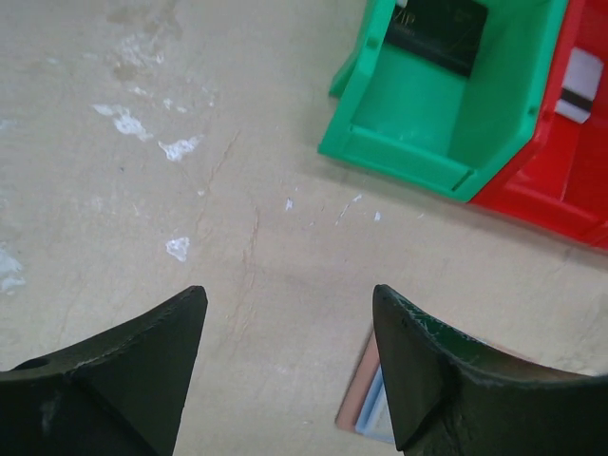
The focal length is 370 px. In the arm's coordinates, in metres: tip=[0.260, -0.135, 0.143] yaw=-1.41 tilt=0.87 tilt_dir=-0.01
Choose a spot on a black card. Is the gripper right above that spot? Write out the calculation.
Black card: pixel (442, 30)
Going straight down, the gripper lands at: (261, 268)
Gap right in the image ≈ 0.141 m
Gap up in the image ≈ 0.189 m
Image right, in the arm's axes = (cos(yaw), sin(yaw)) = (cos(-1.41), sin(-1.41)) = (0.160, -0.987)
Image up, in the arm's axes = (-sin(yaw), cos(yaw)) = (0.987, 0.160)
Move = gap right × image right + gap up × image up = 0.141 × (0.160, -0.987) + 0.189 × (0.987, 0.160) = (0.209, -0.109) m
New position = tip + move = (0.260, -0.135) + (0.209, -0.109) = (0.469, -0.244) m
Distance to move = √(0.209² + (-0.109)²) = 0.236 m
Lined up (within 0.02 m)? 0.236 ≥ 0.02, so no
